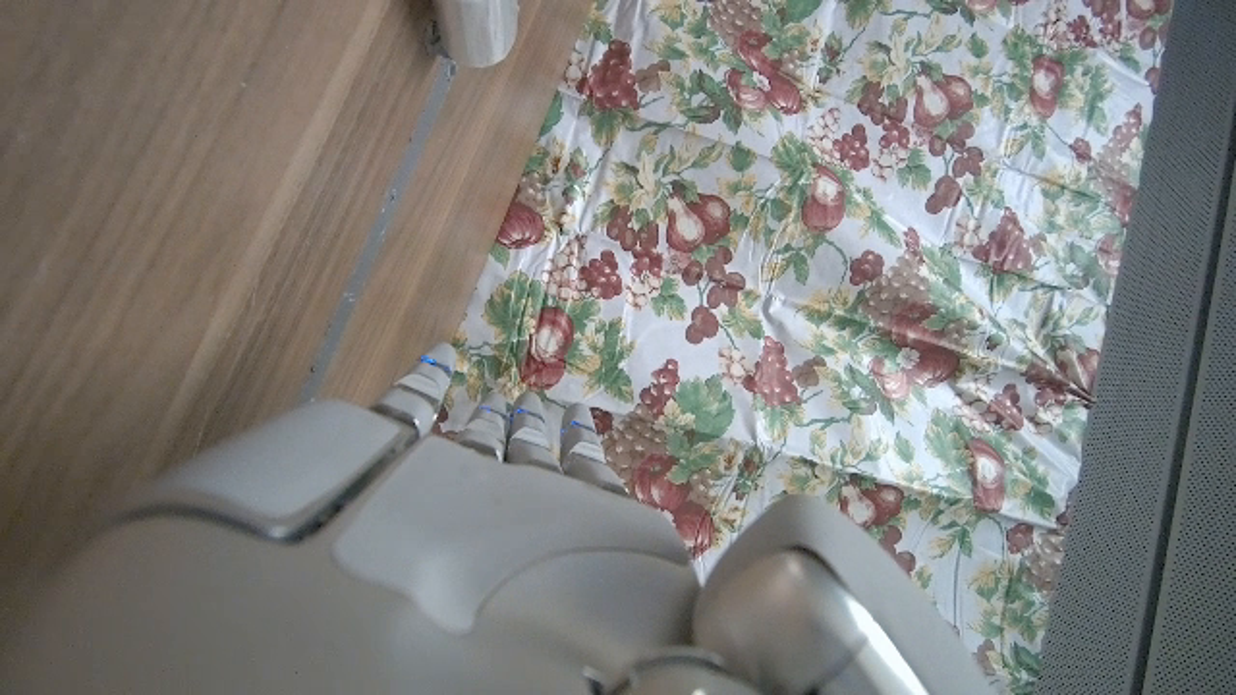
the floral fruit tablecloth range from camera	57.1 cm
